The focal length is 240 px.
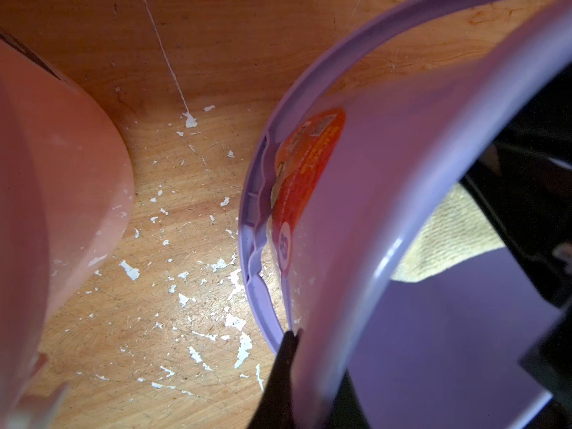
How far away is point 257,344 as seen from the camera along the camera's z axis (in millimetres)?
283

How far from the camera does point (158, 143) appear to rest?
228 mm

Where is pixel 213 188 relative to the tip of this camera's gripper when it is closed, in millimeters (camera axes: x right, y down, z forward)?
(-80, -73, 149)

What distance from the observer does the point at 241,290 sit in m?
0.268

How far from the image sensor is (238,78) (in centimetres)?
23.4

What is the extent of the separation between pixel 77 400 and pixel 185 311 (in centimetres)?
11.5

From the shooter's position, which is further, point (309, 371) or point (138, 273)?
point (138, 273)

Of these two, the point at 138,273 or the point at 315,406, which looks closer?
the point at 315,406

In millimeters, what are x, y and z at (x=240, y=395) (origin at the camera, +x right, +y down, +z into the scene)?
(-51, 194, 288)

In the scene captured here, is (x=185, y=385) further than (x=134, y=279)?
Yes

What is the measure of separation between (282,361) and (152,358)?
9.39 inches

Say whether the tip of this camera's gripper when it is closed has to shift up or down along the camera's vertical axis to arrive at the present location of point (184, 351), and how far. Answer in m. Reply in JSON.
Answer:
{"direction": "down", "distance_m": 0.084}

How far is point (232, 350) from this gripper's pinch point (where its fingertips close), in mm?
214

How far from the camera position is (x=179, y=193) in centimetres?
23.8

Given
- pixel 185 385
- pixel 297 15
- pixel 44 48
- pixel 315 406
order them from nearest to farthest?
pixel 315 406
pixel 44 48
pixel 297 15
pixel 185 385

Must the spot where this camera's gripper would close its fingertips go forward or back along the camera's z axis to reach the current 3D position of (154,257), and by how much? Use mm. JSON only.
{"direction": "forward", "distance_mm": 146}

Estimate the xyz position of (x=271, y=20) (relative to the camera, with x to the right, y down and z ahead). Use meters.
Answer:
(-0.013, -0.179, 0.233)

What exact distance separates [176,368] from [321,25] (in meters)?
0.367

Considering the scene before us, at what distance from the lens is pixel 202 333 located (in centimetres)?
26.5

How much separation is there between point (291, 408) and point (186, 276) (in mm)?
209

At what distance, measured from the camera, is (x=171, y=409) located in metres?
0.271

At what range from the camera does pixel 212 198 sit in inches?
9.68

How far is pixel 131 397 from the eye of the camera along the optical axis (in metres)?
0.259

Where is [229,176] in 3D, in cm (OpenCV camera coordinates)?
(-5.5, -3.6, 24.6)

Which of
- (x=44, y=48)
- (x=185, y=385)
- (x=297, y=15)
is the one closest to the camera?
(x=44, y=48)

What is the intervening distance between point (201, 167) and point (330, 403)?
217 millimetres

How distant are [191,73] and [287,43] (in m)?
0.098
